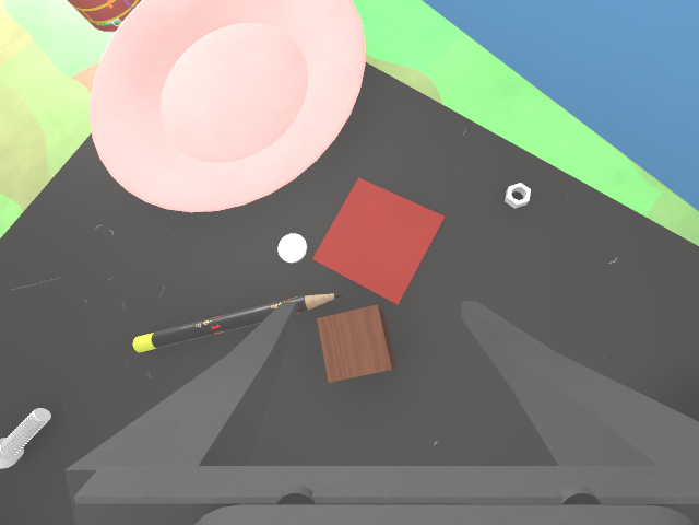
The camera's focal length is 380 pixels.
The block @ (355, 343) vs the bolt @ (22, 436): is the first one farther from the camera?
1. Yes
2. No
2
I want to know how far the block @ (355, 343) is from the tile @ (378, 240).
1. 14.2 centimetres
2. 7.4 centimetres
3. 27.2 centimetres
2
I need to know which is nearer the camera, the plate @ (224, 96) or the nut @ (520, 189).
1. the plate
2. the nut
2
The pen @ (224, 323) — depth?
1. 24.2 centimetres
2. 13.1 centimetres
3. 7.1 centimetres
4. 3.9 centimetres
1
